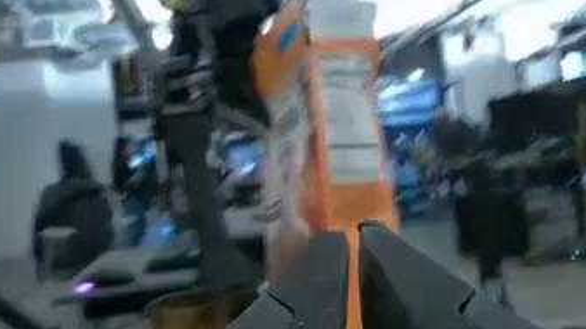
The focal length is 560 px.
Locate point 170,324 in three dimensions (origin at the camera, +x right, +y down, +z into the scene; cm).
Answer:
(-13.8, 18.1, 64.4)

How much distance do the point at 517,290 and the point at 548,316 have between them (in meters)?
0.542

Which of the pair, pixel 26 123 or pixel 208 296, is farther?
pixel 26 123

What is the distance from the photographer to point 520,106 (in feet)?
15.048

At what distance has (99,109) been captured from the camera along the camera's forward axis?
4957mm

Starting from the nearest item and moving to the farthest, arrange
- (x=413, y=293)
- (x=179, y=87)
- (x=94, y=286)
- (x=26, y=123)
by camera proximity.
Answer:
(x=413, y=293)
(x=179, y=87)
(x=94, y=286)
(x=26, y=123)

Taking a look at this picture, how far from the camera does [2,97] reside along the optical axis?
4905 mm

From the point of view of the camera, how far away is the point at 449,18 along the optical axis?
196.17 inches

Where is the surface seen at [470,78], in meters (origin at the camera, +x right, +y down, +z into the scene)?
(1.626, -0.785, 5.059)

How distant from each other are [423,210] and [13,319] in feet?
14.554

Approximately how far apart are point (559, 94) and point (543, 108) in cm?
16.0

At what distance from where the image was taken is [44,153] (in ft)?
16.141

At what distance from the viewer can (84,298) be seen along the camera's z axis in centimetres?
117.8

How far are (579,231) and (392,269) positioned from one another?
4.870 m

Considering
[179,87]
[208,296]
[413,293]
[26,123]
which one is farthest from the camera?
[26,123]

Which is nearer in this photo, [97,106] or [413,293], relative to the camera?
[413,293]

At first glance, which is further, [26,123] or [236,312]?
[26,123]

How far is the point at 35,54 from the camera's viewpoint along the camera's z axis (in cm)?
493.4

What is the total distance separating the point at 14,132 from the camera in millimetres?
4906

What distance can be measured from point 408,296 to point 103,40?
5.299m

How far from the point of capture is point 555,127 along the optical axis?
4.317 meters

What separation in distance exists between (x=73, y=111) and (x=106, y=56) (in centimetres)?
56.7

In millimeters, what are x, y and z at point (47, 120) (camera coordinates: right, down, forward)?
(-2141, -390, 4927)
